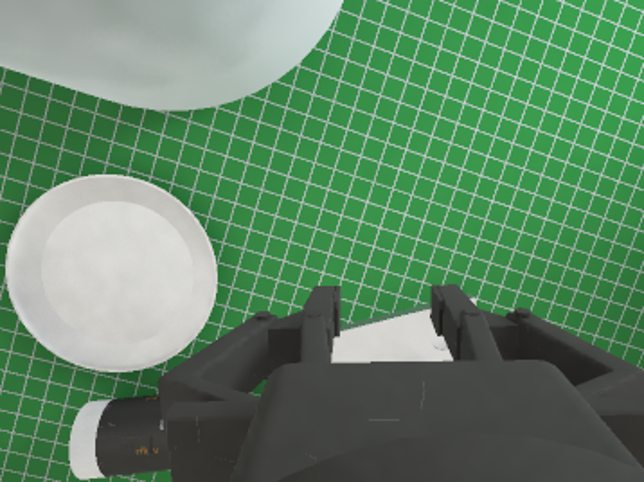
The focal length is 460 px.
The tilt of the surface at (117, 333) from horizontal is 0 degrees.
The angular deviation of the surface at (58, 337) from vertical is 66 degrees.
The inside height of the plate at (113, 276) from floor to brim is 0.3 inches.
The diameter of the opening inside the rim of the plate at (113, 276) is 5.0 inches.
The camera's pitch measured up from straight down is 8 degrees.
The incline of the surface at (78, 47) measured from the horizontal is 89 degrees.
